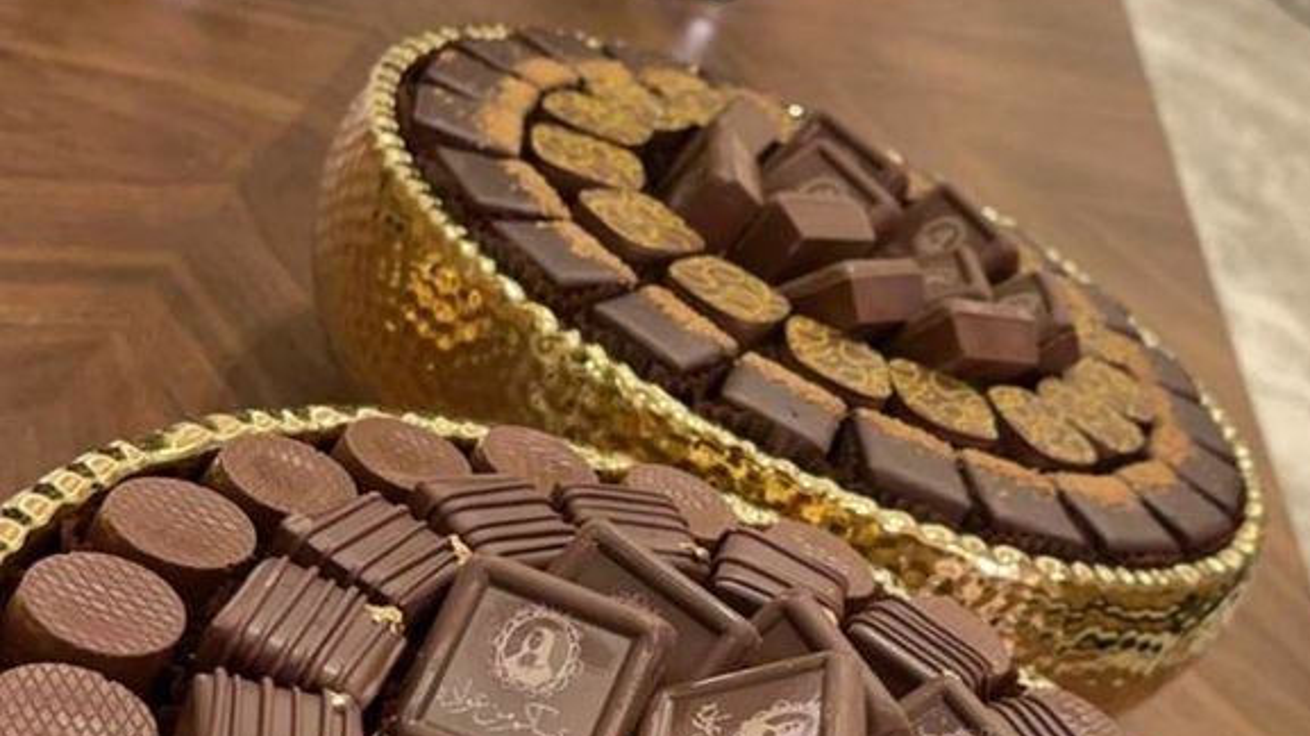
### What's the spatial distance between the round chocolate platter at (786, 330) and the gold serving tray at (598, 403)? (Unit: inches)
I'd say 2.7 inches.

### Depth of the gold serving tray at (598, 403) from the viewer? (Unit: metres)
It's roughly 0.796 metres from the lens.

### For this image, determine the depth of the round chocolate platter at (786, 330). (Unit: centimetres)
The depth is 84.4 centimetres.

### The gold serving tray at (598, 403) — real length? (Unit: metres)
It's 0.241 metres long.

